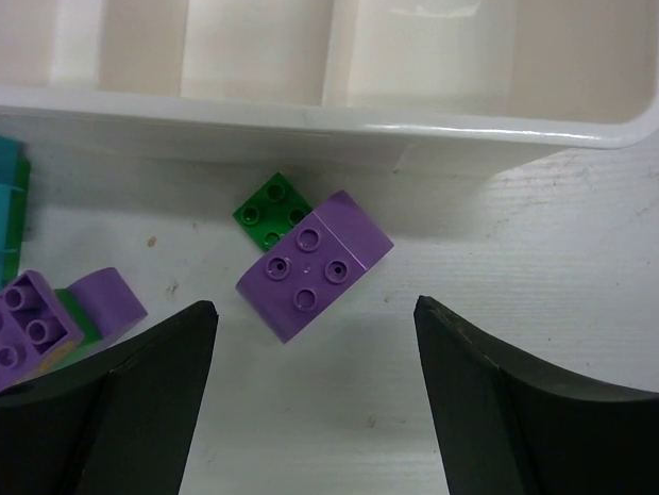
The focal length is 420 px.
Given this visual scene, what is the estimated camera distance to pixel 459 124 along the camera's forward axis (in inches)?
4.51

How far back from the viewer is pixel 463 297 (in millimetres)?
203

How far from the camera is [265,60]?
0.212 metres

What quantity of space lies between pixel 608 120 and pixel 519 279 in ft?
0.321

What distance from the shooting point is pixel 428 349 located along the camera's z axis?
13.1 cm

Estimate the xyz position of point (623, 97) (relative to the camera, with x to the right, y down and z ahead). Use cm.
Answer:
(8.5, -4.3, 12.0)

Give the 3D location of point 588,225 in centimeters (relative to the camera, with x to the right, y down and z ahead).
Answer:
(12.4, -1.1, 19.9)

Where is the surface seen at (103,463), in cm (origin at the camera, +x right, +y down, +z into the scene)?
(-4.2, 4.0, 7.6)

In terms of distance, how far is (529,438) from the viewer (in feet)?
0.211

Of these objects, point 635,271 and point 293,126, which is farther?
point 635,271

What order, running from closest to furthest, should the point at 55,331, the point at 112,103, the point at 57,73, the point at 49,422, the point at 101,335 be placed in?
1. the point at 49,422
2. the point at 112,103
3. the point at 55,331
4. the point at 101,335
5. the point at 57,73

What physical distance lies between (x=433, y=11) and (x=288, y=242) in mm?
138

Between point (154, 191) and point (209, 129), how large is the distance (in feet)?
0.318

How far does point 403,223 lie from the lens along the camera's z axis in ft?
0.677

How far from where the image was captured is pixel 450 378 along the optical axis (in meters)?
0.107

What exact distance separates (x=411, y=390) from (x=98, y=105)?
175mm

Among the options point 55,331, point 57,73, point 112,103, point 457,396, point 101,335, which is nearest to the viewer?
point 457,396

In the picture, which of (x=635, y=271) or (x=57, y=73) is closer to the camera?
(x=635, y=271)

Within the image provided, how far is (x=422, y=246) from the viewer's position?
205 millimetres

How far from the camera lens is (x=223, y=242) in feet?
0.701

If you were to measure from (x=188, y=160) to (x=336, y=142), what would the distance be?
105 millimetres

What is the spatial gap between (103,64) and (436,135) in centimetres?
12.3

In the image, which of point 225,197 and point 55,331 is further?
point 225,197
